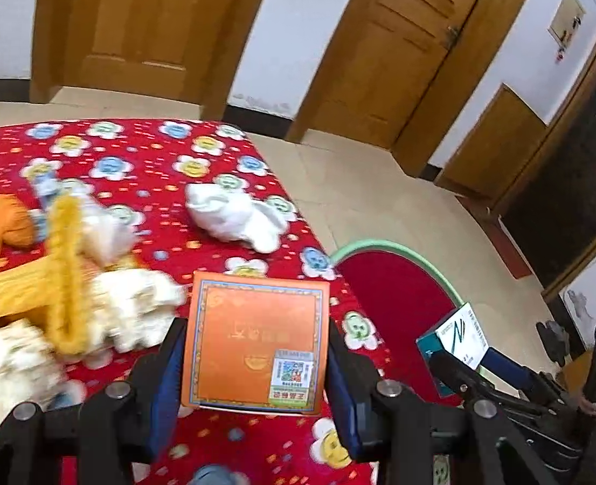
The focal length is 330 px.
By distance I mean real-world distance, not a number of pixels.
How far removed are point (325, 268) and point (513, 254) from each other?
238.1 centimetres

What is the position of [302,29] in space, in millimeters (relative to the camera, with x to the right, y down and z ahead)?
(44, -933, 1249)

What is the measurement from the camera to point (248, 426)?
182 mm

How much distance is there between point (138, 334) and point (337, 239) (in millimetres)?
1184

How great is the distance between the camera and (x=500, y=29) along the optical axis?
1.354 m

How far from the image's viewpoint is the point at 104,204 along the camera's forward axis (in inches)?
9.83

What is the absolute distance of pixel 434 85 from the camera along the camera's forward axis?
6.069ft

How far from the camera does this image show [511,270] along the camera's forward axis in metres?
1.887

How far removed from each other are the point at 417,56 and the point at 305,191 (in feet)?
3.876

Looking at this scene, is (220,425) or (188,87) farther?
(188,87)

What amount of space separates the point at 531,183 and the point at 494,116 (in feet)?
2.528

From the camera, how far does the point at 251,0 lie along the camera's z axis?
3.594 ft

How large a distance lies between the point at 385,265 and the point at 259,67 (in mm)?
1258

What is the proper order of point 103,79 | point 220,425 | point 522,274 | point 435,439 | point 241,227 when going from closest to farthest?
point 435,439
point 220,425
point 241,227
point 103,79
point 522,274

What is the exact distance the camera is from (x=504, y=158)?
6.905 ft

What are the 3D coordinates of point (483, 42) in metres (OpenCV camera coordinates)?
(1.146, -1.164, 1.478)

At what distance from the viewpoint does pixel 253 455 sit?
17.0 cm

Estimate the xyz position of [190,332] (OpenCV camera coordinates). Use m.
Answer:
(-0.033, 0.028, 0.097)

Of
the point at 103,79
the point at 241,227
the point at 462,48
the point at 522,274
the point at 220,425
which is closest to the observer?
the point at 220,425

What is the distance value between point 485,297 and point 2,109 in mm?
2574

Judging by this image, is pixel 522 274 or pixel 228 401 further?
pixel 522 274

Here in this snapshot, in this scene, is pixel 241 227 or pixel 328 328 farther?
pixel 241 227

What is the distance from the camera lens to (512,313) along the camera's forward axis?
155.4cm
